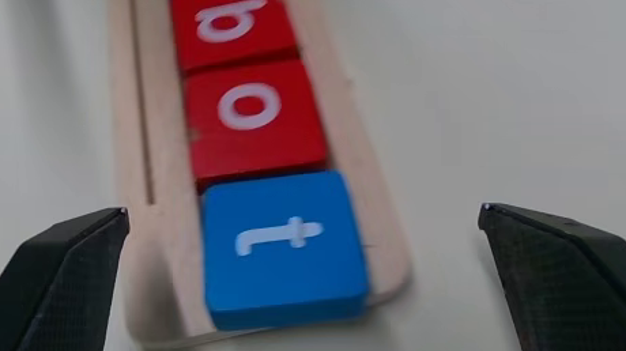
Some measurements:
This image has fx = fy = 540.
[request] How much is the width of the blue block at pixel [285, 265] in cm? Answer in a sentence.
[reply] I'd put it at 3.1 centimetres.
